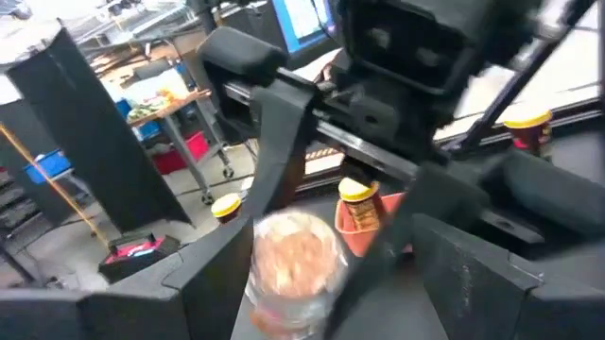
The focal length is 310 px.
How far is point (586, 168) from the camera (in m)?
0.42
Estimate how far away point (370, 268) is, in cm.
11.9
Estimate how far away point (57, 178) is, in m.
3.19
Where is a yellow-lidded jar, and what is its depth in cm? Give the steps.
Pixel: (225, 208)
Endpoints: (216, 218), (238, 196)
Size in pixels = √((238 − 216)² + (218 − 196)²) = 31 px
Physical size ≈ 5.1 cm
Distance = focal length × physical size / size in pixels = 310 × 5.1 / 31 = 51.0 cm
